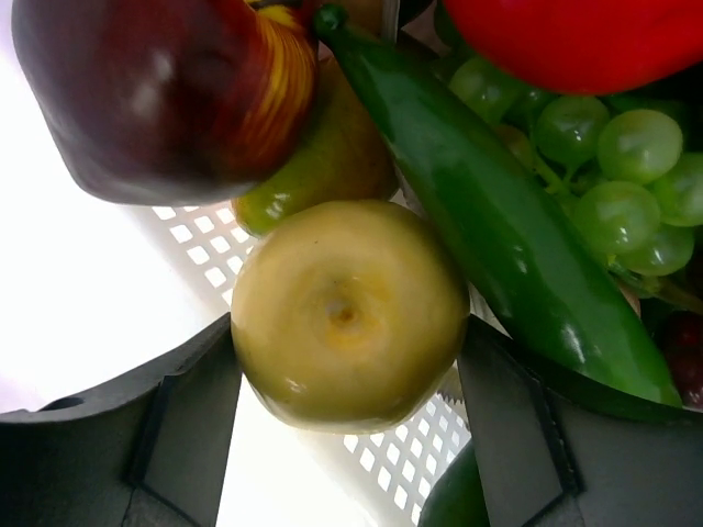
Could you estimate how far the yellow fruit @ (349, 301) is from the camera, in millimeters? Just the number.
108
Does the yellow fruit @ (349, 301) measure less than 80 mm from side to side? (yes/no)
yes
